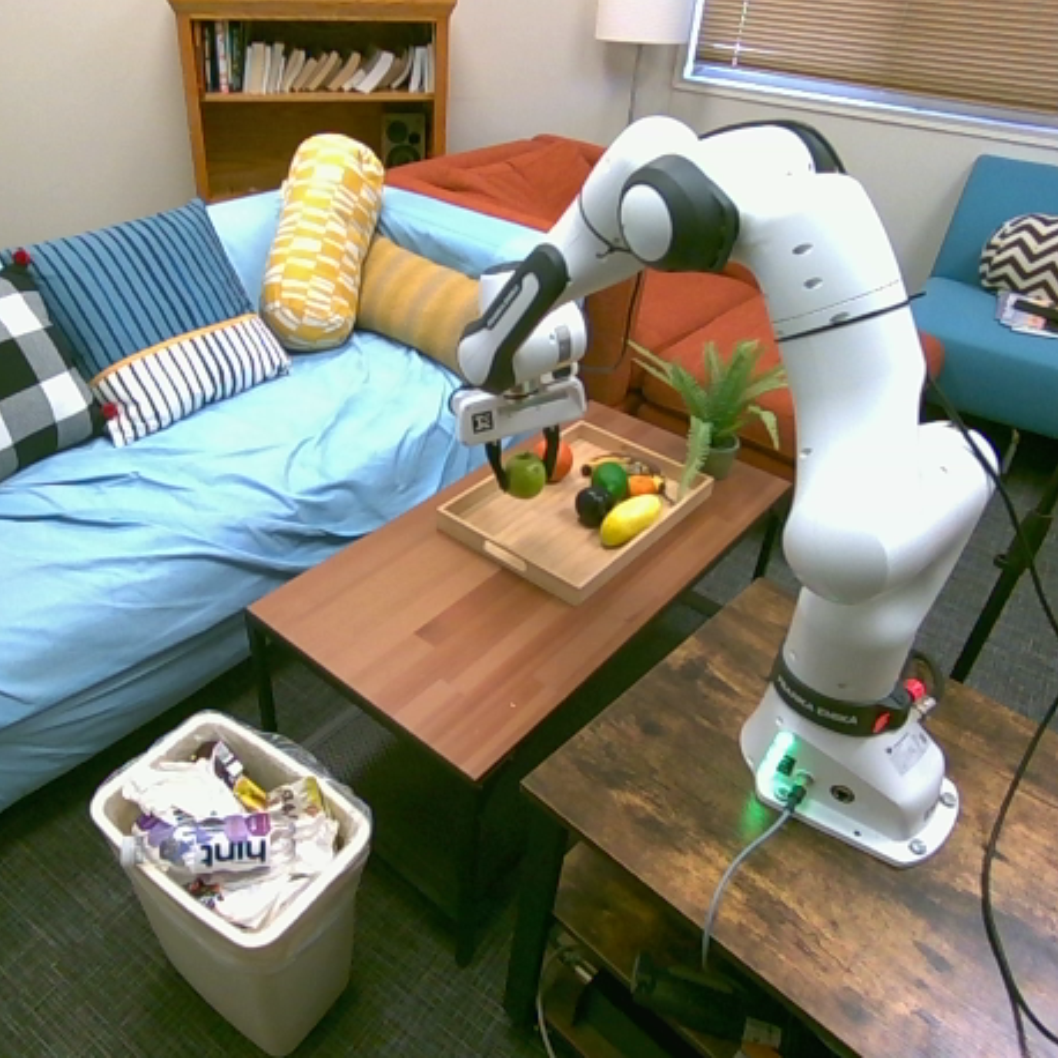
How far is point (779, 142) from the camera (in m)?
0.820
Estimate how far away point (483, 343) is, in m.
1.145
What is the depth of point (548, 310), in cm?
105.5
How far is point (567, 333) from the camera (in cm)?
118.4
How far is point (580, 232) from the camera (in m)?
0.993
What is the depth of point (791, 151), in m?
0.821
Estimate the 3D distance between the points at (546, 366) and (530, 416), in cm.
17.8
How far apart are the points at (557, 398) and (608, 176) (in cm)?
45.8
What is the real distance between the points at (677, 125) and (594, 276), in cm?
17.5
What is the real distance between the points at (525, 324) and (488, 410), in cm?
27.4
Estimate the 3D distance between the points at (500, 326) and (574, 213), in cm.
16.7
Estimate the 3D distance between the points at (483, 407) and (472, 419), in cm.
2.4
